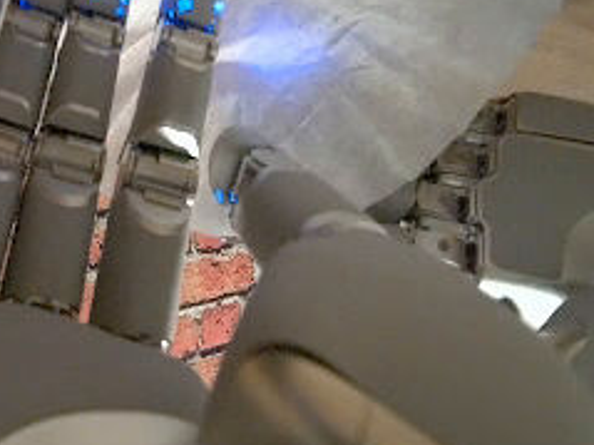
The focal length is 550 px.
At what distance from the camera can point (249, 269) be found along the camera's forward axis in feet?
3.052

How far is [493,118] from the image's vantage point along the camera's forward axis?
263 millimetres

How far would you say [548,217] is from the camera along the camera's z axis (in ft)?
0.812

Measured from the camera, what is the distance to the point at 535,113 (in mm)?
266

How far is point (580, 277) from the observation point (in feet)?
0.799

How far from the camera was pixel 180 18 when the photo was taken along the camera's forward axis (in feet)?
0.370

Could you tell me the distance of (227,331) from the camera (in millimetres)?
889

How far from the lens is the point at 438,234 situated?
9.77 inches
